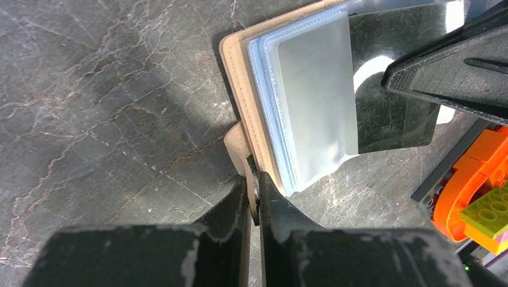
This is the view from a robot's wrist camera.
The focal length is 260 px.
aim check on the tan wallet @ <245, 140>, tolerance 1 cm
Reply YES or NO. NO
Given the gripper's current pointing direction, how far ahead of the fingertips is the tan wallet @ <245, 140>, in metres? 0.010
